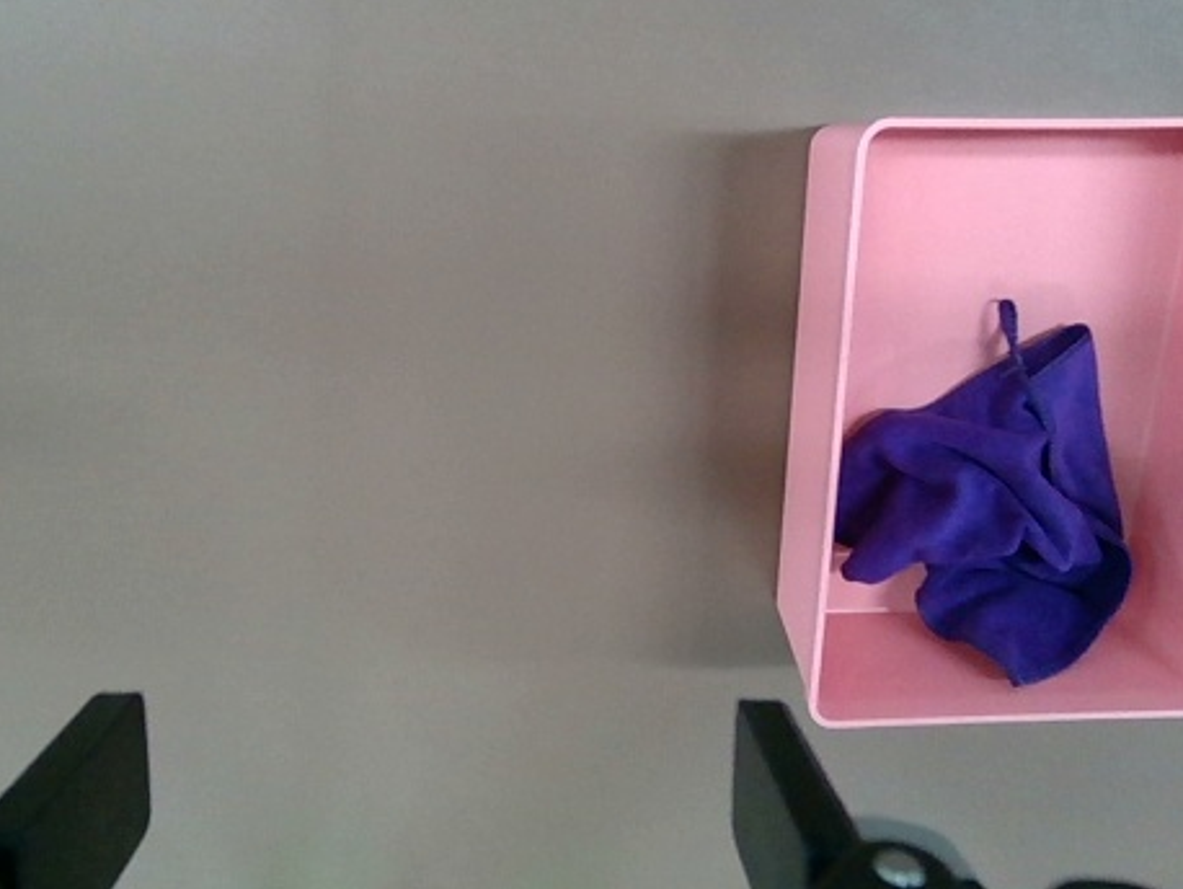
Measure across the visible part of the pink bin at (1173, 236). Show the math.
True size ~ 32.9 cm
Edge pixels: (1057, 122), (1057, 717)
Size in the image = 717 - 122 = 595 px
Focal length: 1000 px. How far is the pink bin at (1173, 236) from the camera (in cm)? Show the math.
Depth = focal length * true size / size in the image = 1000 * 32.9 / 595 = 55.3 cm
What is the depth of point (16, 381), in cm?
57.5
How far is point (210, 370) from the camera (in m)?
0.576
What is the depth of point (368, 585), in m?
0.617
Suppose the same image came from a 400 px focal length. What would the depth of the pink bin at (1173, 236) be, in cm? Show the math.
Depth = focal length * true size / size in the image = 400 * 32.9 / 595 = 22.1 cm
